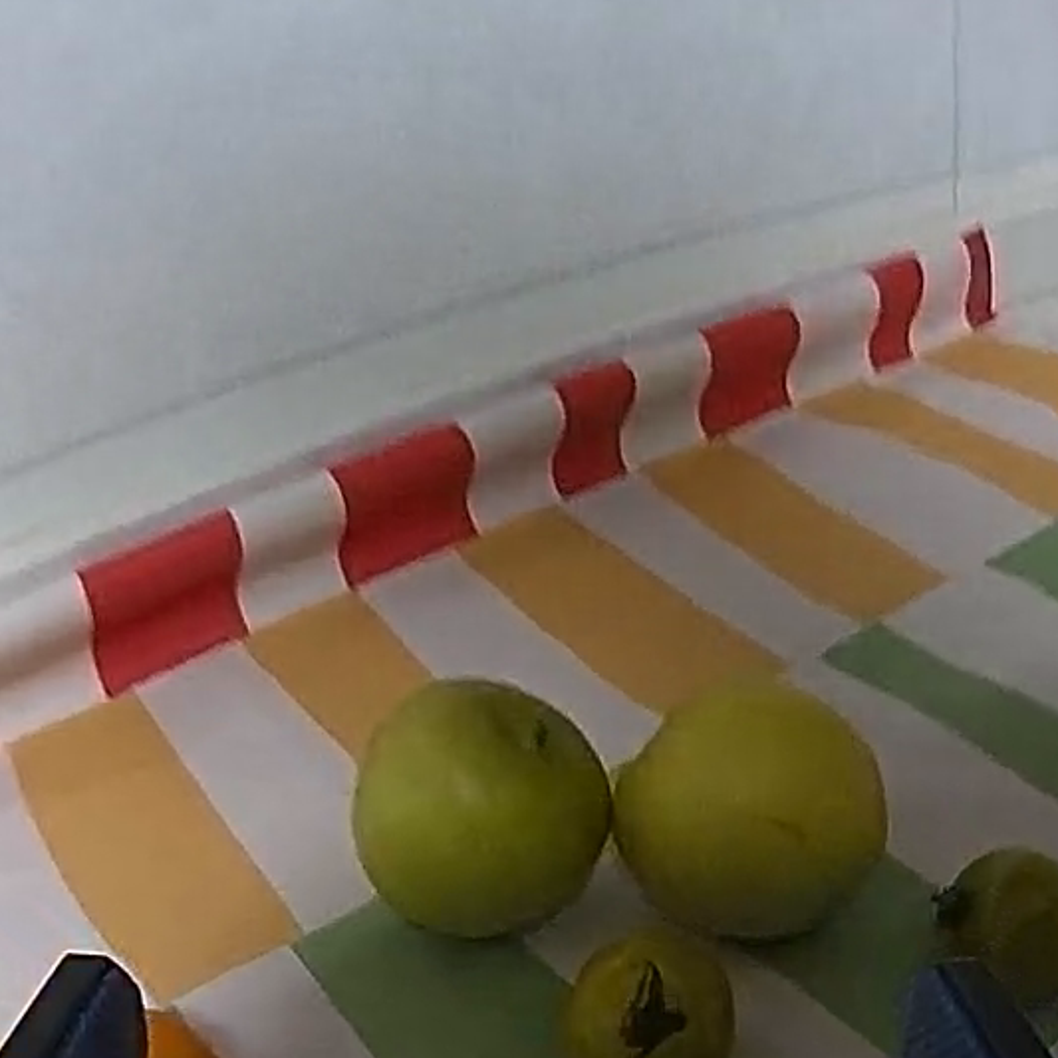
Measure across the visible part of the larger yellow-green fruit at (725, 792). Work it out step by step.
Actual span ≈ 4.6 cm
Edges: (653, 732), (847, 894)
Span in the image = √((847 - 653)² + (894 - 732)²) = 253 px
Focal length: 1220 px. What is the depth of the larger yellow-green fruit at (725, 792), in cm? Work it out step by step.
Depth = focal length · actual span / span in the image = 1220 · 4.6 / 253 = 22.2 cm
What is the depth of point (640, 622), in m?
0.33
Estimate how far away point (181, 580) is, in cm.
31.6
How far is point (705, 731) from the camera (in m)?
0.22
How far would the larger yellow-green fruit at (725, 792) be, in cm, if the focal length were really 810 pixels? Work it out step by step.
Depth = focal length · actual span / span in the image = 810 · 4.6 / 253 = 14.7 cm
